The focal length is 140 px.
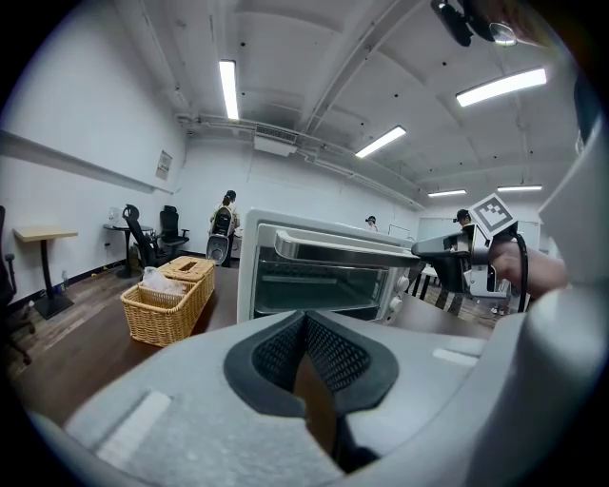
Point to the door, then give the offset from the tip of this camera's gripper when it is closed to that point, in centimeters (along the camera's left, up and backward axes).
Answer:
[323,287], offset (-5.2, -8.7, -32.0)

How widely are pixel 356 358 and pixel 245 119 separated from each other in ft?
11.209

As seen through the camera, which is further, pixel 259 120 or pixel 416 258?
pixel 259 120

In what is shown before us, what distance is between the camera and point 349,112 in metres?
2.340

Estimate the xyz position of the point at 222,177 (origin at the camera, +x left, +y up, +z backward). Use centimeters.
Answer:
(197.1, 158.0, -304.8)

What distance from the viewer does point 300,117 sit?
98.46 inches

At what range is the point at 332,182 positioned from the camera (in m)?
3.853

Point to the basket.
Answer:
(157, 318)

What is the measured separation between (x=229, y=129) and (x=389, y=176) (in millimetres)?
4833

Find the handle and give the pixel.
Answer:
(342, 248)

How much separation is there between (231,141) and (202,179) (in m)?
1.218

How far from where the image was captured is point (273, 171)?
3.384 m

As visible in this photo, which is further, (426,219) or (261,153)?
(426,219)

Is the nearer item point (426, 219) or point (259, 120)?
point (259, 120)

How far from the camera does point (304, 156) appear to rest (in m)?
3.552

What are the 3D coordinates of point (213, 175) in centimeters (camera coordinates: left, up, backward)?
(218.0, 162.7, -297.9)

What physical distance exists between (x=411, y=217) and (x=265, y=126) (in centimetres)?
579.1

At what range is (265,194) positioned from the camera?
11.115 feet

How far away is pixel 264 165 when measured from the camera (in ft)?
10.827

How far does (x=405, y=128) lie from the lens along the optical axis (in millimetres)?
2321
